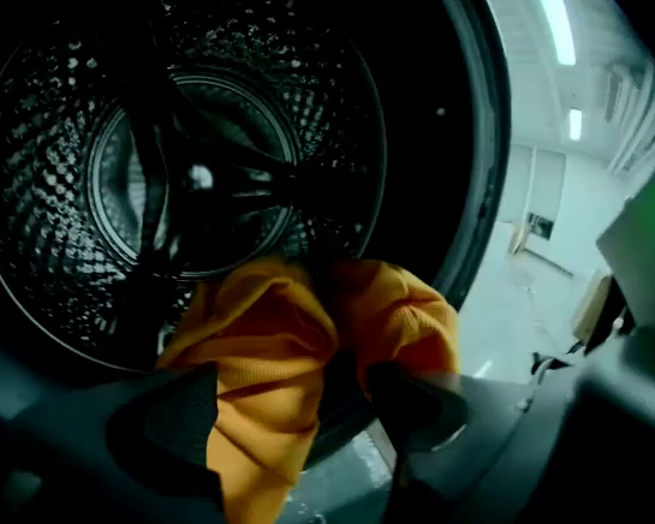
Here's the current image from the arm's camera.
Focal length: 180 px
### Which of these two is further from the camera: the spot at (283, 162), the spot at (470, 236)?
(A) the spot at (283, 162)
(B) the spot at (470, 236)
(A)

### Which of these two is further from the camera: the spot at (383, 127), the spot at (262, 214)?
(A) the spot at (262, 214)
(B) the spot at (383, 127)
(A)

### Which of these two is further from the camera: the spot at (438, 272), the spot at (285, 125)?
(A) the spot at (438, 272)
(B) the spot at (285, 125)
(B)

### For this image, determine the depth of the spot at (275, 109).
(A) 37.0 cm
(B) 18.6 cm
(A)

### Please estimate how far the spot at (470, 236) lies from the spot at (383, 127).
(A) 1.7 cm
(B) 12.1 cm
(C) 6.3 cm
(D) 3.3 cm
(B)

